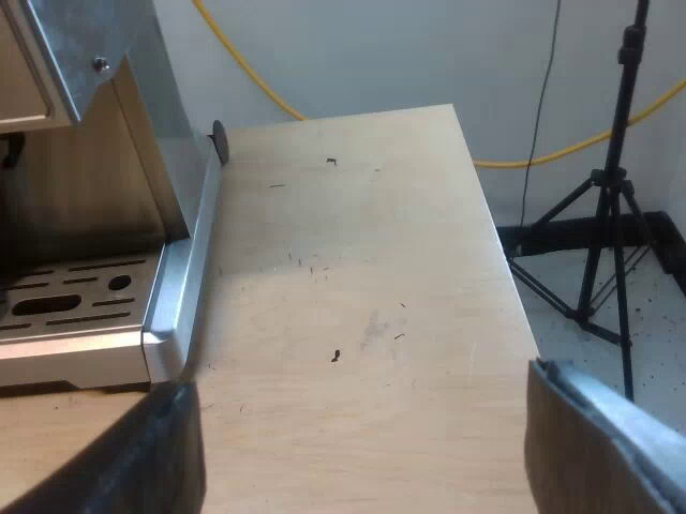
Is a wooden table in the frame? Answer yes or no.
yes

how far apart pixel (670, 373) and pixel (175, 29)
Report lengths in inches.
47.1 in

Need depth of pixel (315, 206) from the camera. Report lengths in inches.
27.5 in

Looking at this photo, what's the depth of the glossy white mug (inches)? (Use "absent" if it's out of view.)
absent

Let me know the depth of the black tripod. Report lengths in inches. (Use "absent" if it's out of view.)
50.6 in

